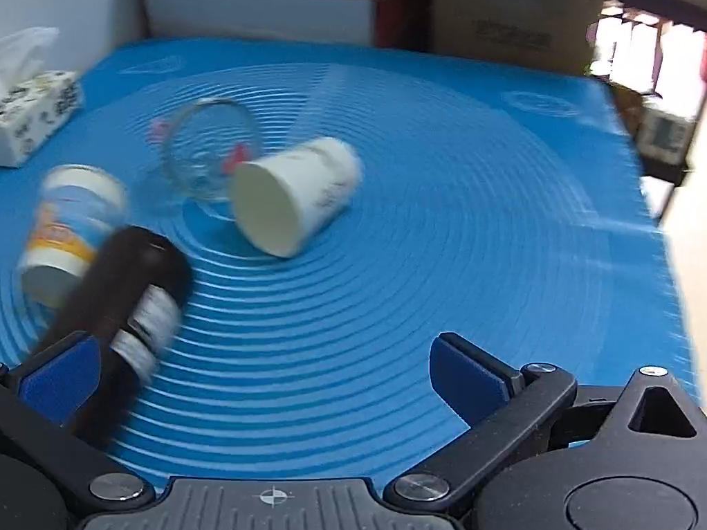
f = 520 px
Would you mind estimating how wide the white paper cup at (x=284, y=195) is? Reply in plain English. The width across the white paper cup at (x=284, y=195) works out to 60 mm.
Quick question, how long is the white paper cup at (x=284, y=195)? Reply in plain English. At full length, the white paper cup at (x=284, y=195) measures close to 98 mm.
The tissue box at (x=0, y=135) is how far from the white paper cup at (x=284, y=195)? Reply in plain English. The distance separating the white paper cup at (x=284, y=195) and the tissue box at (x=0, y=135) is roughly 327 mm.
Tell me how far into the scene the tissue box at (x=0, y=135) sits, measured from the camera. Reply in plain English. The distance between the lens and the tissue box at (x=0, y=135) is 471 mm.
